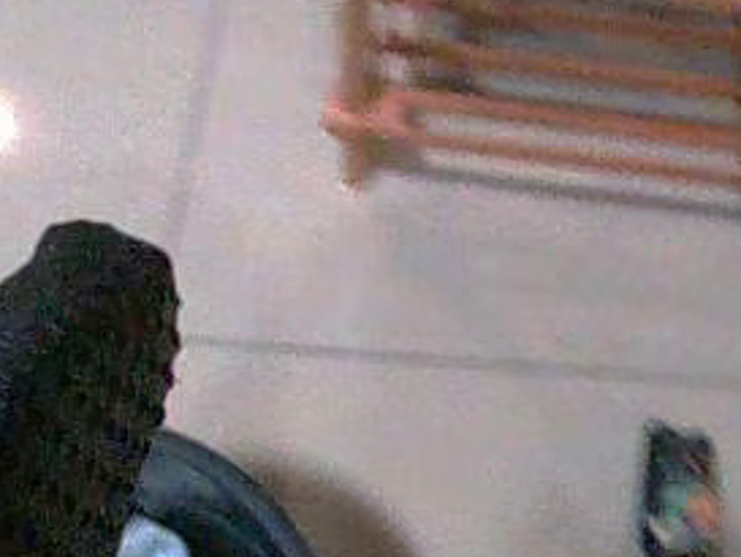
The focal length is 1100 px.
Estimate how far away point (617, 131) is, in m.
0.786
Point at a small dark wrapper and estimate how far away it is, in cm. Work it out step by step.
Pixel: (677, 474)
Opposite edges: (639, 524), (720, 524)
Apparent span = 720 - 639 = 81 px
Actual span ≈ 4.9 cm
Depth = focal length * actual span / apparent span = 1100 * 4.9 / 81 = 66.5 cm
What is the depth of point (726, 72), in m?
0.849
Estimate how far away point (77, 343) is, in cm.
8.1
